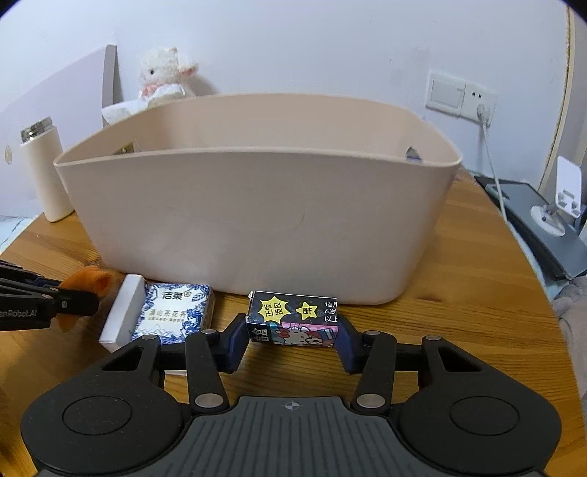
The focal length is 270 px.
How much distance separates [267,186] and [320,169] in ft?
0.086

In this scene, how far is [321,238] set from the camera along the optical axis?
5.75 inches

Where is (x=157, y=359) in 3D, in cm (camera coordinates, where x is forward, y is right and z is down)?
(7.7, -4.5, 3.4)

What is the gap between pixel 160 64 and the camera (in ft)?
1.382

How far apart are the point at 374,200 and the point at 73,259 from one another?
0.308 metres

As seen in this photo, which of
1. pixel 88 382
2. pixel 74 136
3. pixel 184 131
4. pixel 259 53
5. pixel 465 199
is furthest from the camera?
pixel 74 136

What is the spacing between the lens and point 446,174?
0.116 m

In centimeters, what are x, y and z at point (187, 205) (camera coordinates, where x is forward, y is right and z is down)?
(13.9, -5.8, -2.8)

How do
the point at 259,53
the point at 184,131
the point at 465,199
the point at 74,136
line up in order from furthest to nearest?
the point at 74,136 > the point at 259,53 > the point at 465,199 > the point at 184,131

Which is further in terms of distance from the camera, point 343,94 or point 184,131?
point 343,94

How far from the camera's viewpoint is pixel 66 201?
0.978 feet

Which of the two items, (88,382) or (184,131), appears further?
(184,131)

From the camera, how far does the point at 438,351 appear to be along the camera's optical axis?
79mm

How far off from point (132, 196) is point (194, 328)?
3.49 inches

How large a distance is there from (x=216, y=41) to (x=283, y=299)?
628 millimetres

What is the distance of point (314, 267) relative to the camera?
0.535 ft

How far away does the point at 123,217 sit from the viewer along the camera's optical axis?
0.153 metres

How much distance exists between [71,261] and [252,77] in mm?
524

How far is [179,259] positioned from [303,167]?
0.355 ft

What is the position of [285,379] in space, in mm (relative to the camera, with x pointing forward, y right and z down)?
(156, -5, 75)

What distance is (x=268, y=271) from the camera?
0.559 feet

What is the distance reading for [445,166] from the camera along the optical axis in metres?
0.112

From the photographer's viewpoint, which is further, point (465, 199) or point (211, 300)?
point (465, 199)
